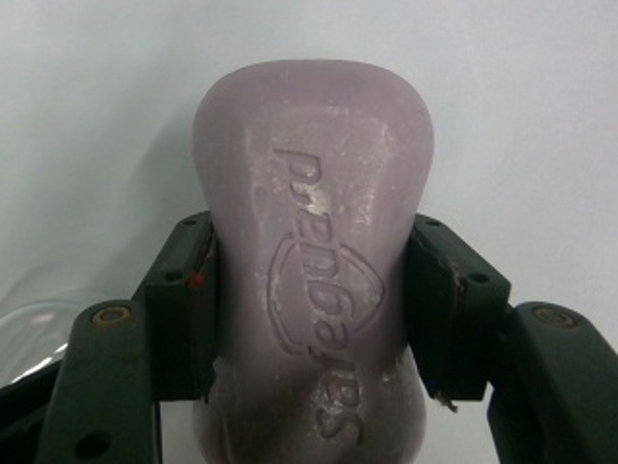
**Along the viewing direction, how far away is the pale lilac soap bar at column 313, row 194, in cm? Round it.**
Around 8 cm.

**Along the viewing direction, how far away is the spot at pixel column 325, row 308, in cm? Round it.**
Around 8 cm.

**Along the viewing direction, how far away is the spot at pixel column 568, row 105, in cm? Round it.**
Around 14 cm.

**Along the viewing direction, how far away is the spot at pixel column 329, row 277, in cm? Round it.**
Around 8 cm.

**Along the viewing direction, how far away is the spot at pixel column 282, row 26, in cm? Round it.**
Around 13 cm.

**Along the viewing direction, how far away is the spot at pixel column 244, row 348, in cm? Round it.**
Around 8 cm.

